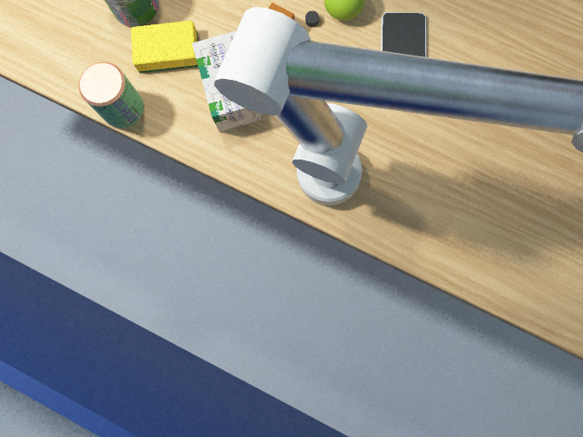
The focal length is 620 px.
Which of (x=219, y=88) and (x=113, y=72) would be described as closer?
(x=219, y=88)

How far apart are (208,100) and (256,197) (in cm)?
17.5

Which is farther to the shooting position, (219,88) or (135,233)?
(135,233)

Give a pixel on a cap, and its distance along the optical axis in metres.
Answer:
[312,18], 1.078 metres

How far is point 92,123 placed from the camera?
6.028 ft

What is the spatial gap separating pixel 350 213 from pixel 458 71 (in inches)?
15.37

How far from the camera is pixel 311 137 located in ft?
2.593

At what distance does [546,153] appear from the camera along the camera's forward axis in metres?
1.023

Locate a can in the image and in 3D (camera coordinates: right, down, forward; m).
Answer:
[111, 94], at (-0.279, -0.192, 0.966)

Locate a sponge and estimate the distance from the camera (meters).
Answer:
(164, 46), 1.058 meters

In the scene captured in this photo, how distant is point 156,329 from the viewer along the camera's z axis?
1.709 m

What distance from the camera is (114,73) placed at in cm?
97.3

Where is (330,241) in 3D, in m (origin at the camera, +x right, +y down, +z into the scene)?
(0.110, 0.064, 1.730)

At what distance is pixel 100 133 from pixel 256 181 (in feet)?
3.128

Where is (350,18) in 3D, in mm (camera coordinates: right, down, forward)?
(102, -343, 1063)

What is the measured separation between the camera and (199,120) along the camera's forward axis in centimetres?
106.7

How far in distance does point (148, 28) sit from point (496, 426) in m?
1.286

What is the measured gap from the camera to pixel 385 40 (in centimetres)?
106.9

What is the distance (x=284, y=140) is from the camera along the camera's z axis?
105.2cm
